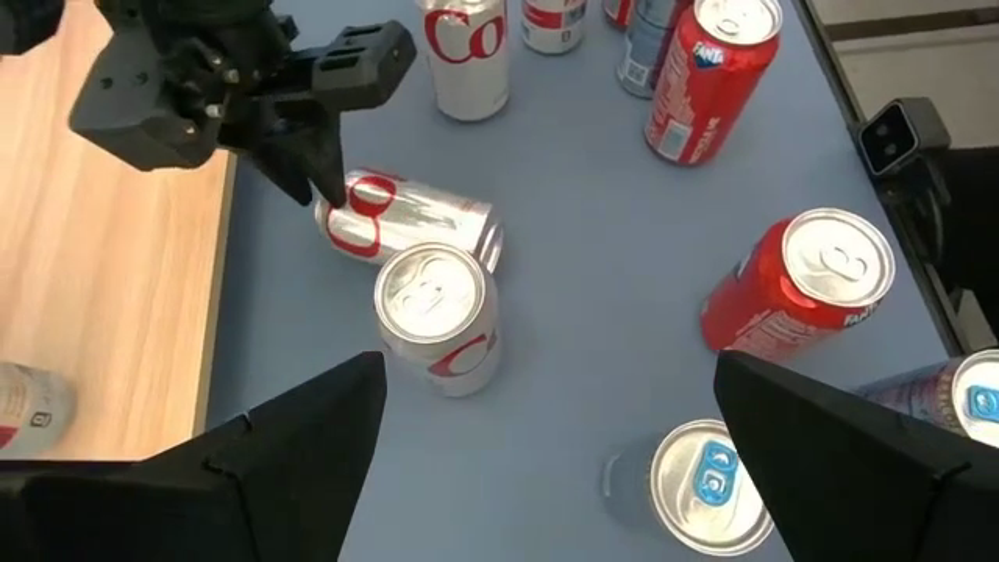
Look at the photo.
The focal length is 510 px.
Input: Cropping in from just one edge, from which edge, top or bottom, would the silver-topped can located at x=678, y=486 survive longer than the silver can located at x=400, y=213?
Output: Top
Input: When the silver-topped can located at x=678, y=486 is dragged toward the photo's centre, which side of it leads, right or left?
Output: Left
Input: Exchanging the silver can located at x=400, y=213 with the silver-topped can located at x=678, y=486, does the silver-topped can located at x=678, y=486 travel toward the image's left or right side?
Output: Left
